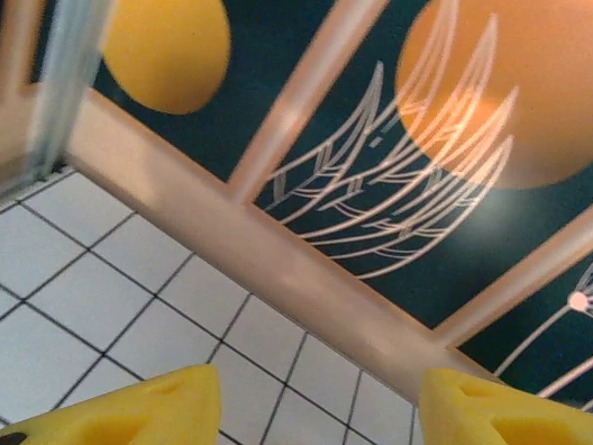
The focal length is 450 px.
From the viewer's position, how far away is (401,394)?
0.660 meters

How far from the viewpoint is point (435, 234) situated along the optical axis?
0.541 m

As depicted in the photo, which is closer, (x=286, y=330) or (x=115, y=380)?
(x=115, y=380)

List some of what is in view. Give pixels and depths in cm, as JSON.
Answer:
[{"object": "wooden rail", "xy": [292, 281], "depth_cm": 63.3}]

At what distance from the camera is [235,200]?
60.3 cm

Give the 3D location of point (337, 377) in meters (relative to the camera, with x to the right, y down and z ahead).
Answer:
(0.058, 0.217, 0.620)

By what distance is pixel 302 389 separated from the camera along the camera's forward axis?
1.887ft

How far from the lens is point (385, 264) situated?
583 millimetres

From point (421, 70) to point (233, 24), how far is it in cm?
21.1

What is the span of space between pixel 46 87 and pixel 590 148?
0.628m

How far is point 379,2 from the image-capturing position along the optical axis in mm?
438

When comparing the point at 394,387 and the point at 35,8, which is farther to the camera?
the point at 394,387

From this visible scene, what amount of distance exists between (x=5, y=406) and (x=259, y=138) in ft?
1.223

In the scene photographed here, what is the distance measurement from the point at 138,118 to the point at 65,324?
0.882 ft

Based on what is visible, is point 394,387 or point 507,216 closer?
point 507,216

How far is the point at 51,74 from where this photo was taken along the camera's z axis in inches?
21.56

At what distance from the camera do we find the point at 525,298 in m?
0.546

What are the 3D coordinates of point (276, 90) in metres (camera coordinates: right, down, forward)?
(-0.022, -0.152, 0.513)
